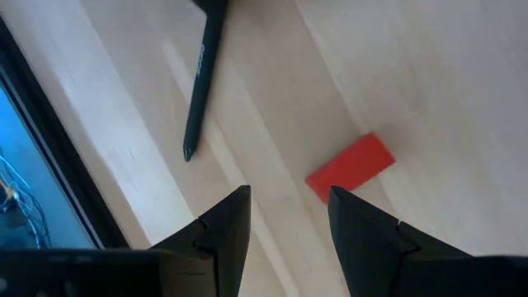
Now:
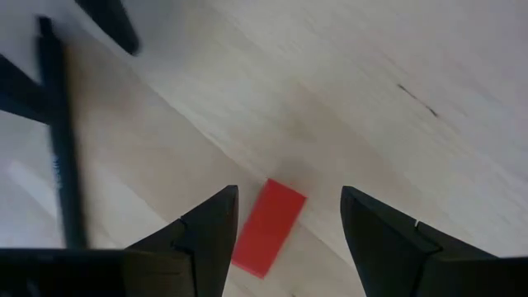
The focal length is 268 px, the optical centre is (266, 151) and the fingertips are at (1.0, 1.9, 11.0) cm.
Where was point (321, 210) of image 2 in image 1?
[401, 175]
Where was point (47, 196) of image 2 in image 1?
[184, 80]
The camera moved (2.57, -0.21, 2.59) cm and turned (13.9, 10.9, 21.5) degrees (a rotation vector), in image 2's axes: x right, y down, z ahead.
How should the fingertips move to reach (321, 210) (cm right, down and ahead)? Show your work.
Match in image 1: (401, 175)
Lens distortion: small
Corrected for the turn = (401, 175) rotated by (-13.9, -10.9, -21.5) degrees = (357, 197)
Parallax in x = 357 − 321 = 36 px
Pixels from centre = 357 − 266 = 91 px
Depth = (focal length × move right − pixels from centre × move ahead) / parallax = (268 × 2.57 − 91 × 2.59) / 36 = (688.76 − 235.69) / 36 = 453.07 / 36 = 12.6 cm
Right of the camera = (x − centre x) × depth / focal length = (321 − 266) × 12.6 / 268 = 2.6 cm
Down from the camera = (y − centre y) × depth / focal length = (210 − 151) × 12.6 / 268 = 2.8 cm
From the fingertips = (right, down, depth) − fingertips = (2.6, 2.8, 12.6) − (1.0, 1.9, 11.0) = (1.6, 0.9, 1.6) cm
Between the fingers? maybe
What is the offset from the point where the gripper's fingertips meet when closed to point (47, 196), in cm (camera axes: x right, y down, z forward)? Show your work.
Match in image 1: (184, 80)
Lens distortion: small
Corrected for the turn = (184, 80) rotated by (-13.9, -10.9, -21.5) degrees = (117, 189)
Parallax in x = 117 − 47 = 70 px
Pixels from centre = 117 − 266 = -149 px
Depth = (focal length × move right − pixels from centre × move ahead) / parallax = (268 × 2.57 − (-149) × 2.59) / 70 = (688.76 − (-385.91)) / 70 = 1074.67 / 70 = 15.4 cm
Right of the camera ≈ -12.8 cm
Down from the camera ≈ 2.6 cm
From the fingertips = (right, down, depth) − fingertips = (-12.8, 2.6, 15.4) − (1.0, 1.9, 11.0) = (-13.8, 0.7, 4.4) cm
Between the fingers? no
